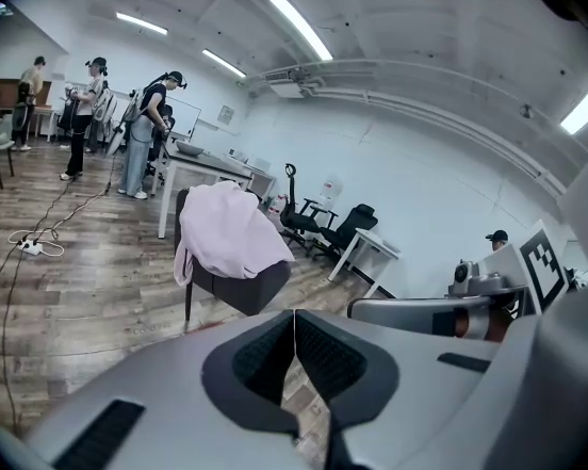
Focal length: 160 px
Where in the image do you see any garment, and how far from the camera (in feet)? (227,232), 0.9 ft
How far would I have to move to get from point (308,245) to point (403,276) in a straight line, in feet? Roughly 5.2 ft
